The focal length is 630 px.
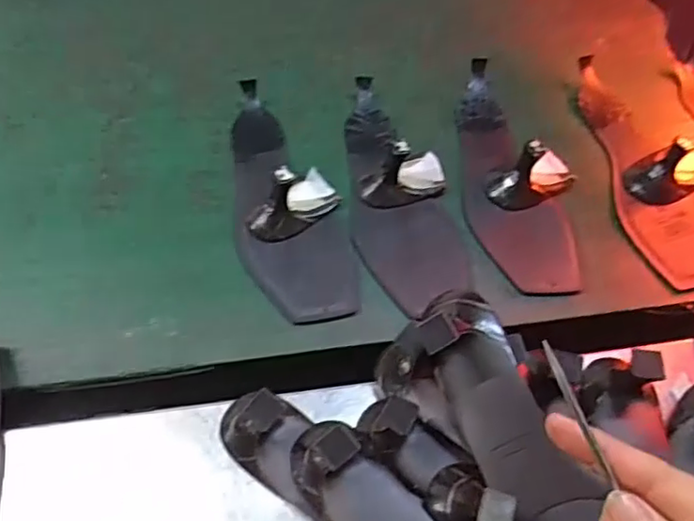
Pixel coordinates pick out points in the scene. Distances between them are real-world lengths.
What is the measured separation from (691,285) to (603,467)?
0.305 m

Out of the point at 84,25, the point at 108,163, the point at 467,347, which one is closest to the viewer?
the point at 467,347

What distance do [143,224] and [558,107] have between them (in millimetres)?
413

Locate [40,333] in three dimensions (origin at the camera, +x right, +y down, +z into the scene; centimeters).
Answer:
(-23.1, 5.5, 47.6)

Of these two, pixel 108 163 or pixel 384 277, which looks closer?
pixel 384 277

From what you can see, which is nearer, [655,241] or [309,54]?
[655,241]

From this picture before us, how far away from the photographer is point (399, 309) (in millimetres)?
485

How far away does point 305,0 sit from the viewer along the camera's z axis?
71.6 centimetres

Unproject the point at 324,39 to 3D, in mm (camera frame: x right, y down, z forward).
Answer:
(-25, -243, 687)

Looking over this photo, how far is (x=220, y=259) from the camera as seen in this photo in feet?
1.703

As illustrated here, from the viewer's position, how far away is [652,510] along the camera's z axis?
10.05 inches

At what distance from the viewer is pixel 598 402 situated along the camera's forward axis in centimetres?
42.0

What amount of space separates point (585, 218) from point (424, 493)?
11.08 inches

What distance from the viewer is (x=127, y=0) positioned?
0.692 m

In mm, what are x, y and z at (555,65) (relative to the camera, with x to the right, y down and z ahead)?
(216, -202, 644)

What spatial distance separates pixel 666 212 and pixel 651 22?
0.255m

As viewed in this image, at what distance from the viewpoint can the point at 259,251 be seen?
1.715 feet

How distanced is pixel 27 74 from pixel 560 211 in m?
0.530

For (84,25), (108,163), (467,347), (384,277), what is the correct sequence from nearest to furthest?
(467,347)
(384,277)
(108,163)
(84,25)

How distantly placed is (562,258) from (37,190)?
1.501 ft

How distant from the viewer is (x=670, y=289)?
19.88 inches

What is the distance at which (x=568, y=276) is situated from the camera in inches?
19.88

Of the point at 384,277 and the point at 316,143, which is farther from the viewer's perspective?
the point at 316,143
